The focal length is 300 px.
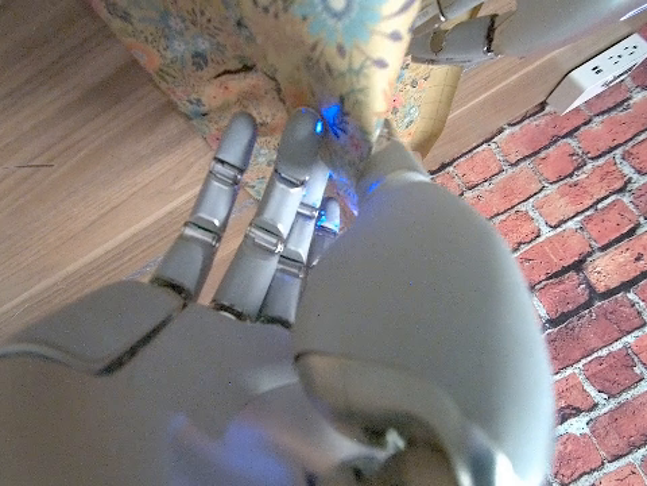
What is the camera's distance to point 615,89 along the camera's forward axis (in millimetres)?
668

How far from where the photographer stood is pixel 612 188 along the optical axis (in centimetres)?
62.1

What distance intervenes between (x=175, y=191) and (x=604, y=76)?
74.5 centimetres

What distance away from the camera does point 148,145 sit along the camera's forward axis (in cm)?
23.6

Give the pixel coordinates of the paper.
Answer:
[256, 39]

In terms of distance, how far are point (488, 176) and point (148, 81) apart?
2.089 feet

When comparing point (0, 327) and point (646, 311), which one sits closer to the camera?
point (0, 327)

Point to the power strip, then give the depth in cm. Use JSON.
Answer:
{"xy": [605, 61], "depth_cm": 58.9}

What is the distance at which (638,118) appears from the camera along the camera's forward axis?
2.134 feet

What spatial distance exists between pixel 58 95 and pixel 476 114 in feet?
1.871

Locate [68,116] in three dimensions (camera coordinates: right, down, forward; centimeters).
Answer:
(-16.8, -7.6, 18.7)

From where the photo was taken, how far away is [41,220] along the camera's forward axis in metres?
0.237

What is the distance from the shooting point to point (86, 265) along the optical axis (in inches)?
12.33

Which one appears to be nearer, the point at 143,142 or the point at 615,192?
the point at 143,142

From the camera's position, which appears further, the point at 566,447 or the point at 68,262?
the point at 566,447

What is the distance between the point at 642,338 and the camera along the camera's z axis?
55.6 centimetres

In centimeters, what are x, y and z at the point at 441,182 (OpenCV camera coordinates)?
(24.2, -11.4, 64.7)

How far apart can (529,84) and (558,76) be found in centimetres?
9.0

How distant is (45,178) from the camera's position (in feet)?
0.692
